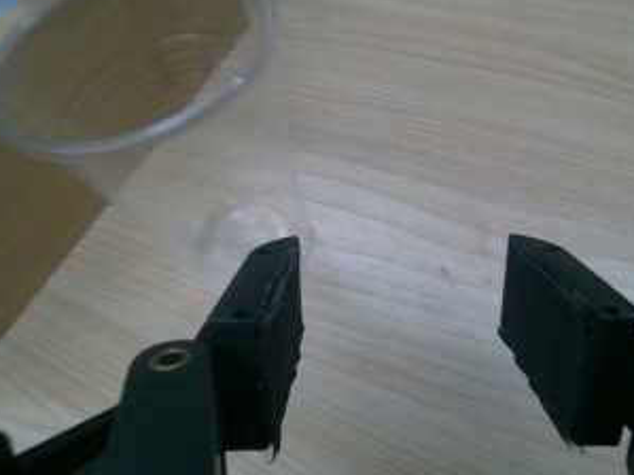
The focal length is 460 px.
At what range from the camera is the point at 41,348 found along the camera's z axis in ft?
0.610

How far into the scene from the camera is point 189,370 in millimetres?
63

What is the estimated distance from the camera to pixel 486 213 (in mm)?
180

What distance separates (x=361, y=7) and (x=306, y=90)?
71 mm

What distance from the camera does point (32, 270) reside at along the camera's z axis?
19.5 cm

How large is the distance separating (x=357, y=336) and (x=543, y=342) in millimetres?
91

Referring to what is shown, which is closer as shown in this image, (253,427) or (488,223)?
(253,427)

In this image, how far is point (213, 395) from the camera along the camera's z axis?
0.192 feet

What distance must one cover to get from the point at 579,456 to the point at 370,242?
0.101m

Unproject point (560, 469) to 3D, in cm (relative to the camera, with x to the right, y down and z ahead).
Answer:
(7.3, 7.0, 13.1)

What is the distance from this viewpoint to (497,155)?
7.59 inches

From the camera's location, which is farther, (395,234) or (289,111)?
(289,111)

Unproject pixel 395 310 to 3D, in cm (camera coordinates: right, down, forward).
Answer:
(2.9, 2.7, 16.7)

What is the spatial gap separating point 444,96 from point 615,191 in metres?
0.088

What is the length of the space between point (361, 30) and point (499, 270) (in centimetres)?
15.9

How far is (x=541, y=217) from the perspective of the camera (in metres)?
0.174

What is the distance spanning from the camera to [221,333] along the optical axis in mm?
68

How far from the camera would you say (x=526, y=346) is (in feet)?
0.282

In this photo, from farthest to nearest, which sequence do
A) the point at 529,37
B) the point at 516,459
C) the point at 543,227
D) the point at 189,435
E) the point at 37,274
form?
the point at 529,37, the point at 37,274, the point at 543,227, the point at 516,459, the point at 189,435

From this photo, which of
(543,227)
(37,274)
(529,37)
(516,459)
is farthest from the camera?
(529,37)

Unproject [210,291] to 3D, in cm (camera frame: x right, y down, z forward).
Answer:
(-4.1, 2.1, 18.5)

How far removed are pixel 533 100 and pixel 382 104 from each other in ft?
0.230

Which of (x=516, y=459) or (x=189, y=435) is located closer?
(x=189, y=435)
